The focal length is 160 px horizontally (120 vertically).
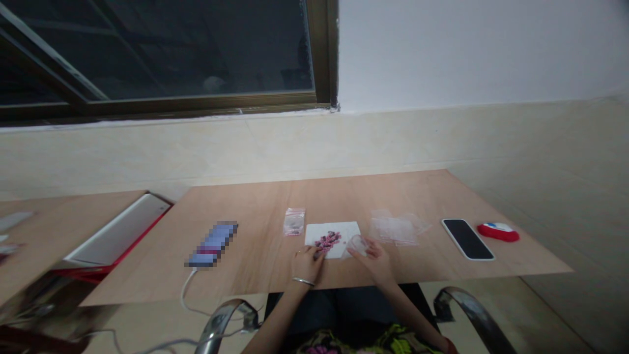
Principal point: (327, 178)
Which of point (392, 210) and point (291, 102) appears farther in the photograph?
point (392, 210)

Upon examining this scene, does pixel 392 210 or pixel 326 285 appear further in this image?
pixel 392 210

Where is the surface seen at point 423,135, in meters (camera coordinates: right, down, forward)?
(0.356, -0.214, 0.594)

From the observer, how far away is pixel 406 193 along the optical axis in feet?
2.120

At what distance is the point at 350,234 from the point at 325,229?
8.4 cm

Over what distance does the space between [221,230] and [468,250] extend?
2.406 feet

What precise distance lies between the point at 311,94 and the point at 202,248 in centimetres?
70.0

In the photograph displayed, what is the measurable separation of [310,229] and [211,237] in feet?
1.026

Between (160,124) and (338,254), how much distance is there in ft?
2.541

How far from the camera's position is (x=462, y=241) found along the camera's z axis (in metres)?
0.461

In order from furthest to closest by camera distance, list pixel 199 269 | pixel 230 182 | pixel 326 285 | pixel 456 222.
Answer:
pixel 230 182
pixel 456 222
pixel 199 269
pixel 326 285

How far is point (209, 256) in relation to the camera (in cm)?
46.8

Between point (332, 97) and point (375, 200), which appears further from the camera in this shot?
point (375, 200)

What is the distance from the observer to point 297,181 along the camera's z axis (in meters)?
0.767

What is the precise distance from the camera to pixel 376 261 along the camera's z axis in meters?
0.331

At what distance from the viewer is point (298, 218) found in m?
0.568

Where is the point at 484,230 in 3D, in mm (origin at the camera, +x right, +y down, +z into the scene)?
(463, 200, 475)

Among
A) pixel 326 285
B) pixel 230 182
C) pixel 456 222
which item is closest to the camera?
pixel 326 285

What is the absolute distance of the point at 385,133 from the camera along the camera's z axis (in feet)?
1.910

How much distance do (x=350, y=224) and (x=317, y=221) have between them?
11.5cm

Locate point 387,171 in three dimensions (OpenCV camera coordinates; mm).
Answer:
(275, -49, 732)

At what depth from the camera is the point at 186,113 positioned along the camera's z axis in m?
0.494

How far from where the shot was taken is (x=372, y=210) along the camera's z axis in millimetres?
575
